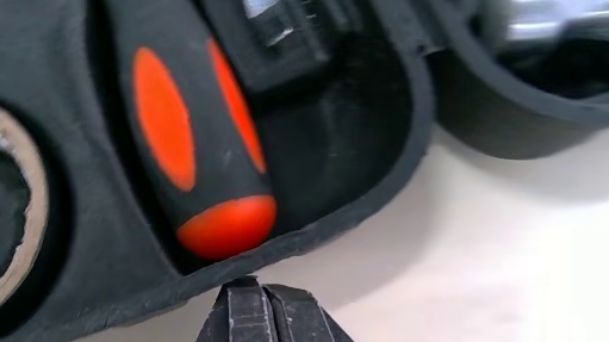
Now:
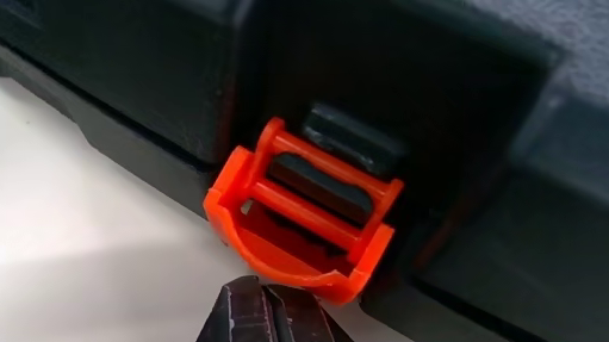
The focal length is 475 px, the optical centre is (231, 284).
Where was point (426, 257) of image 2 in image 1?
moved
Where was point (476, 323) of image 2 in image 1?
moved
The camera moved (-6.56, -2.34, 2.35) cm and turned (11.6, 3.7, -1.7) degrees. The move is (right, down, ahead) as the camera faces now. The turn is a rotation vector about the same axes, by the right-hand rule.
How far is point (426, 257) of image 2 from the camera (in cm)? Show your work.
In image 1: it moved, so can't triangulate
Estimated depth ≈ 7.0 cm
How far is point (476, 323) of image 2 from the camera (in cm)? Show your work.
In image 1: it moved, so can't triangulate
Estimated depth ≈ 7.4 cm
